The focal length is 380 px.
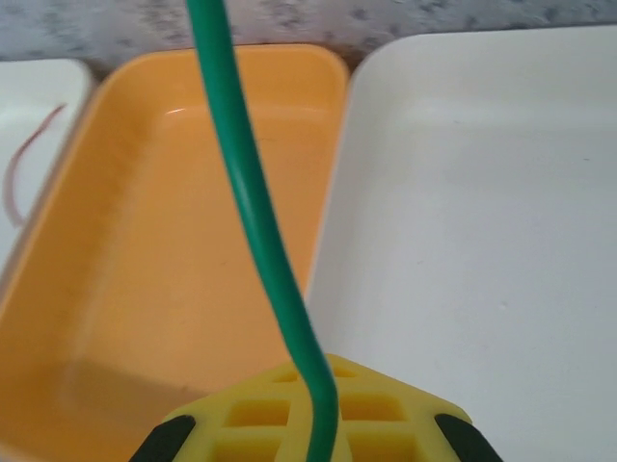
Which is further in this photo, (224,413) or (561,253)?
(561,253)

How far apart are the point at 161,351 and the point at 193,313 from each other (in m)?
0.042

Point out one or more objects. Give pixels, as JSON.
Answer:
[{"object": "green cable", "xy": [253, 202]}]

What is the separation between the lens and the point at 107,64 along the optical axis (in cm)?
40.0

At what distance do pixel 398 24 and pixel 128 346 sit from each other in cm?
36.0

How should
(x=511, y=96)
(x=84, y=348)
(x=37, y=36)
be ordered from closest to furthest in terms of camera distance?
1. (x=511, y=96)
2. (x=84, y=348)
3. (x=37, y=36)

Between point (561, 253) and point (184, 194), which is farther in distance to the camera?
point (184, 194)

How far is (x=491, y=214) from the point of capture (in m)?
0.294

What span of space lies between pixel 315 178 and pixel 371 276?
10.4 centimetres

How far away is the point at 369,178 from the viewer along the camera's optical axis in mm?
324

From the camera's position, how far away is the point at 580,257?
0.269 m

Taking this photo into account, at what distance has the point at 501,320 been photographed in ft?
0.872

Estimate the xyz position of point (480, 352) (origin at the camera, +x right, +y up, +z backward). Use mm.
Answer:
(119, -85, -262)

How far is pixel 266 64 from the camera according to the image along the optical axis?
33.5 cm

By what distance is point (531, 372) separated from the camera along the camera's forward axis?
25.0 cm

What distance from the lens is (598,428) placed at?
0.762ft

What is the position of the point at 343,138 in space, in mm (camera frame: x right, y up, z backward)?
(24, 67, -269)

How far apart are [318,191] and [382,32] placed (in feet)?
0.477
